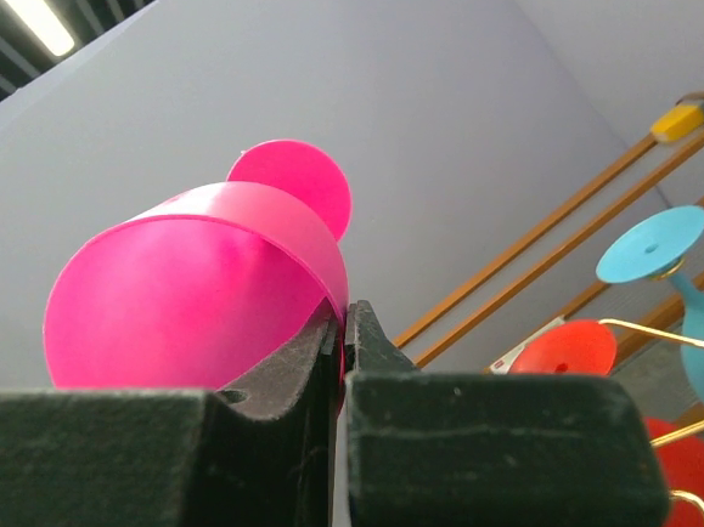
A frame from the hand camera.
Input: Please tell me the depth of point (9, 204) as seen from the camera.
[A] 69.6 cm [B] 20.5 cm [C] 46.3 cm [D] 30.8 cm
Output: A
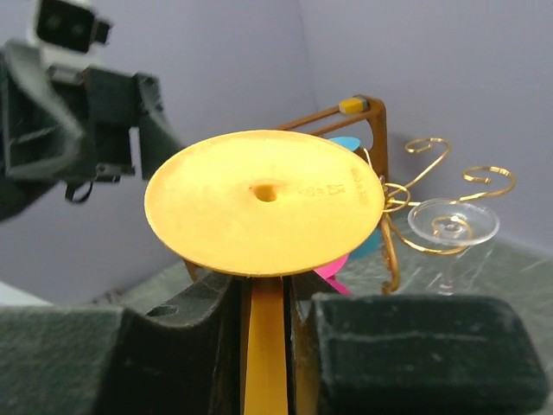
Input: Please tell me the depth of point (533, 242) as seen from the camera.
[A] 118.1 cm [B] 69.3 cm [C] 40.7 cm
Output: B
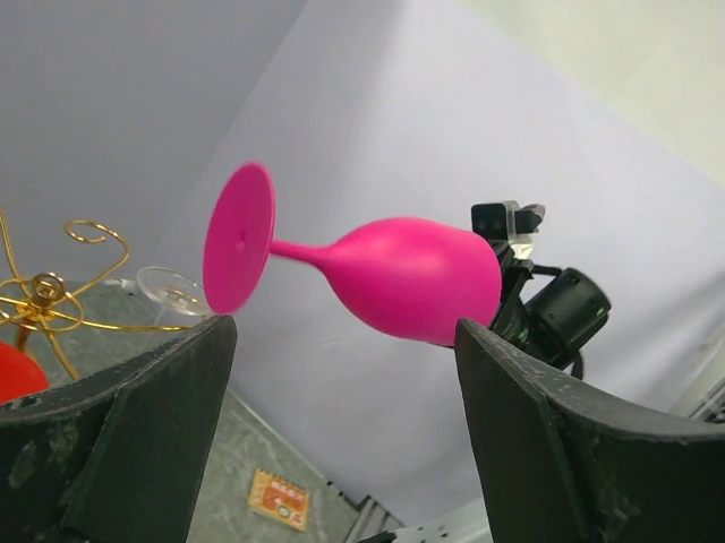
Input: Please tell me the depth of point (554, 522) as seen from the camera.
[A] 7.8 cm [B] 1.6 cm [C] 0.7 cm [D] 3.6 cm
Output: A
